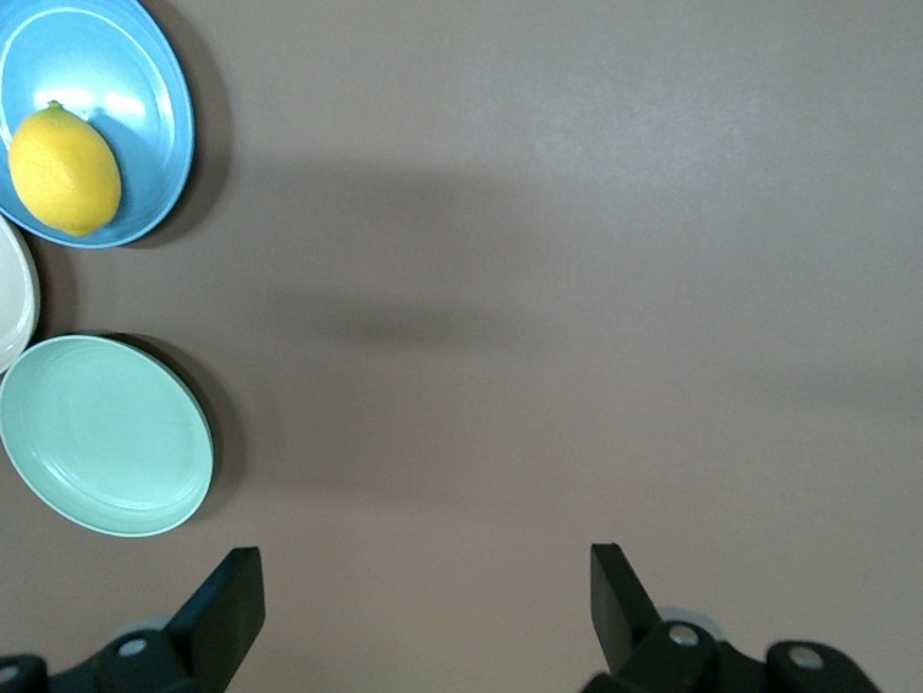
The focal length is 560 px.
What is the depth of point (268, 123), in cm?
41.4
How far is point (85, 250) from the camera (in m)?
0.463
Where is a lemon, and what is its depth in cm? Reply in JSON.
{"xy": [64, 171], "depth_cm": 38.1}
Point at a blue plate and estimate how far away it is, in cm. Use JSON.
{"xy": [146, 72], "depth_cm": 40.7}
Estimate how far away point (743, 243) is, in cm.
40.6
